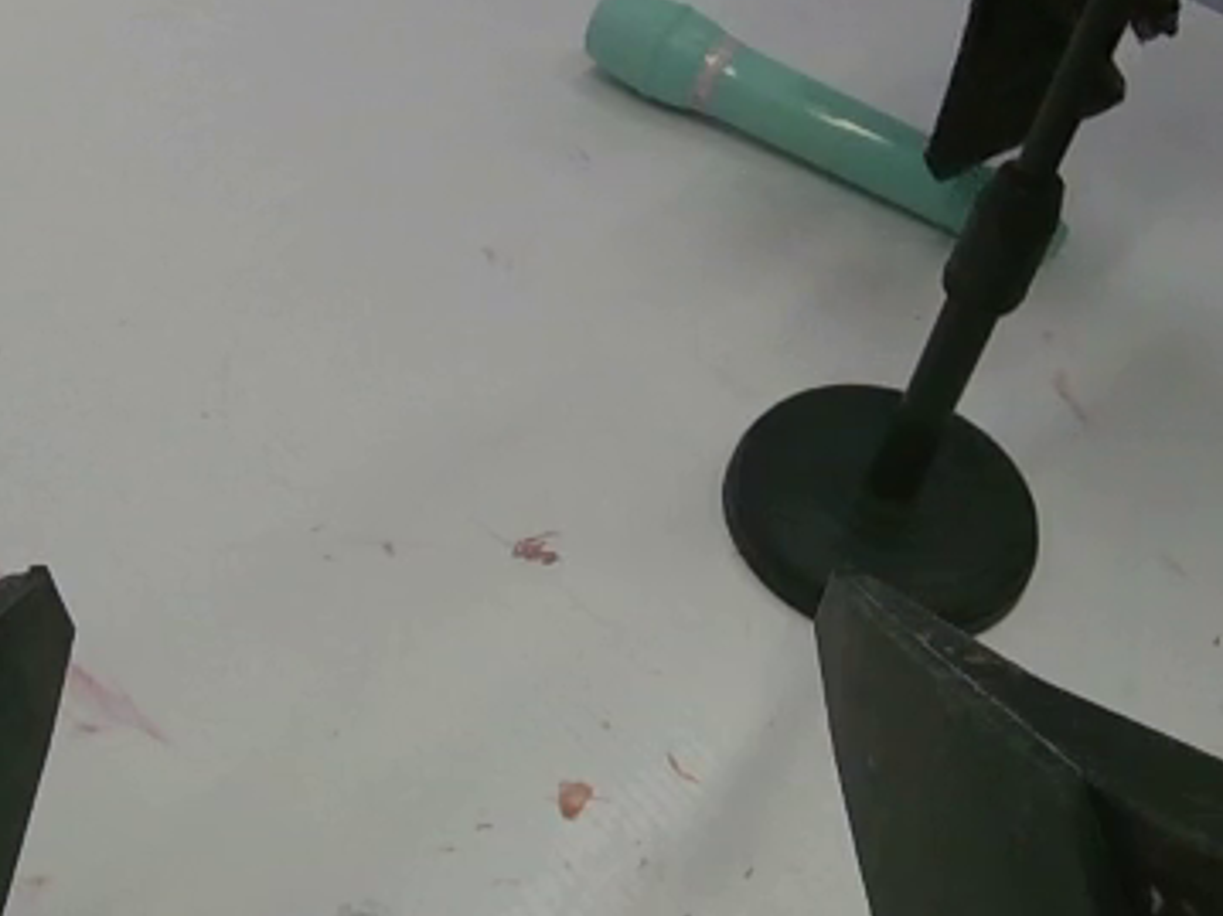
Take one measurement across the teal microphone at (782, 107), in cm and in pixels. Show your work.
True size ≈ 3.7 cm
Edges: (763, 147), (801, 71)
Size in pixels = √((801 - 763)² + (147 - 71)²) = 85 px
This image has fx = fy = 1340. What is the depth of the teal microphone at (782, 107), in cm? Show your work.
Depth = focal length × true size / size in pixels = 1340 × 3.7 / 85 = 58.3 cm
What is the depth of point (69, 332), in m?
0.511
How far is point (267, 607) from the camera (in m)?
0.434
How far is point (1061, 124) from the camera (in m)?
0.356
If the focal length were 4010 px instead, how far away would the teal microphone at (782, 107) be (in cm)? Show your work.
Depth = focal length × true size / size in pixels = 4010 × 3.7 / 85 = 174.6 cm
